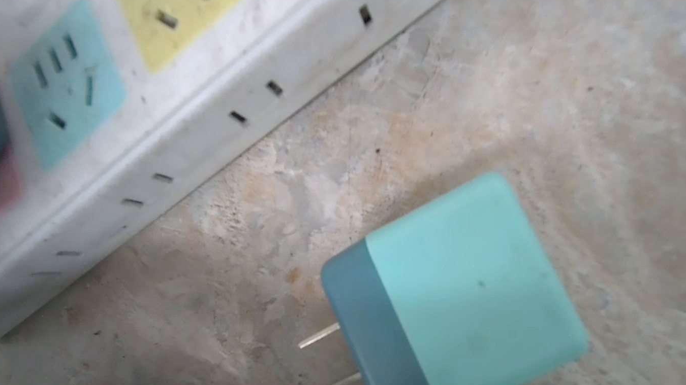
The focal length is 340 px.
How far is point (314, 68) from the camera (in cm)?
9.6
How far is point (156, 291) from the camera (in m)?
0.126
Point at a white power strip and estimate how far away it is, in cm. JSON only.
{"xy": [299, 31], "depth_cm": 8.3}
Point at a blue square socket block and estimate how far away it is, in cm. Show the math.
Pixel: (455, 312)
Edge pixels: (353, 355), (546, 258)
Apparent span = sqrt((546 - 353)^2 + (355 - 258)^2) = 216 px
Physical span ≈ 4.6 cm
Depth = focal length * physical span / apparent span = 340 * 4.6 / 216 = 7.2 cm
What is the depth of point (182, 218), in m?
0.124
